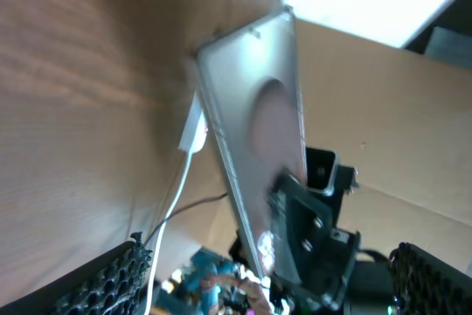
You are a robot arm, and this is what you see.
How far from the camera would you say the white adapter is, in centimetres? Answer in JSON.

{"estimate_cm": 50.6}

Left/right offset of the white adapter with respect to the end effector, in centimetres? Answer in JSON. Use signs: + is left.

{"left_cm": 13.4}

